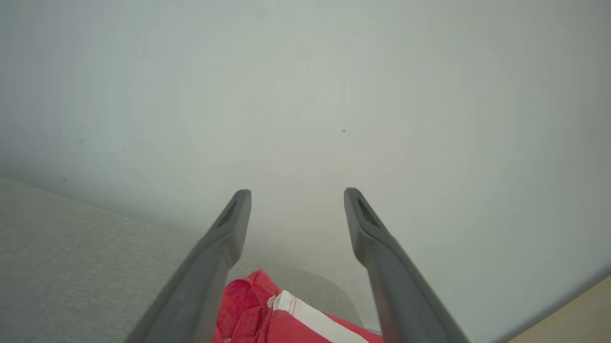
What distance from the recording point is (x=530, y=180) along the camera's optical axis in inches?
17.41

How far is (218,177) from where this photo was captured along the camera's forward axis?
0.42m

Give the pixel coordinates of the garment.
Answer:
(281, 319)

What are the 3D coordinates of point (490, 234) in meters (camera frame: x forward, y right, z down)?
(0.506, 0.405, 0.100)

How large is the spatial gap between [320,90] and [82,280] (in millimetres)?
374

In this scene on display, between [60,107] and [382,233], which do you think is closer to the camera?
[382,233]

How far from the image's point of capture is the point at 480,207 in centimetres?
47.5

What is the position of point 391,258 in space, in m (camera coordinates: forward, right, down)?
(0.072, 0.026, 0.021)

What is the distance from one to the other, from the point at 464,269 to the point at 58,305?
70.0 cm

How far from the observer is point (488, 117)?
389mm

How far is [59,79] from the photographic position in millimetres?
337

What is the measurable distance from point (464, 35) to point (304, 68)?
23.9 cm

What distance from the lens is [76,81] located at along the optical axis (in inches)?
13.40

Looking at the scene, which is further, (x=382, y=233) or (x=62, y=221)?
(x=62, y=221)

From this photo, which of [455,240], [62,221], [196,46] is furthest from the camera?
[455,240]

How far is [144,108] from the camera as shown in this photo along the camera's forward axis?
36.5 centimetres

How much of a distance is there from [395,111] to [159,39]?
0.37 m

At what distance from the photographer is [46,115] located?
0.36 metres

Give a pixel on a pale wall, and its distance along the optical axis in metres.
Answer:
[334, 95], 0.370 metres
